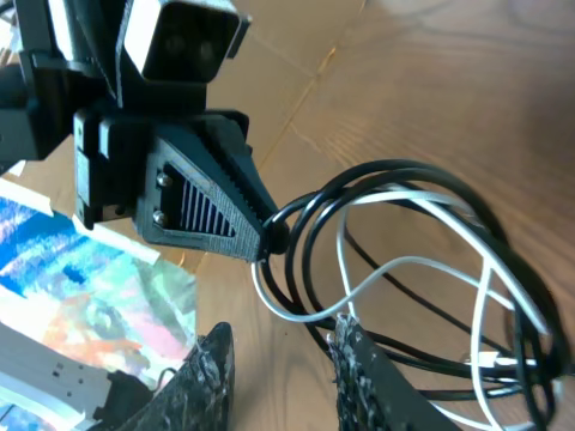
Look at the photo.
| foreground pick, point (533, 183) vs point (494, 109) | Point (533, 183). |
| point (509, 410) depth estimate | 23.7 centimetres. |
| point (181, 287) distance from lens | 108.4 centimetres. |
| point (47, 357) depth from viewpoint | 42.4 centimetres. |
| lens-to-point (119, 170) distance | 19.6 centimetres. |
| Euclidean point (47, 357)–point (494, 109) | 53.4 centimetres. |
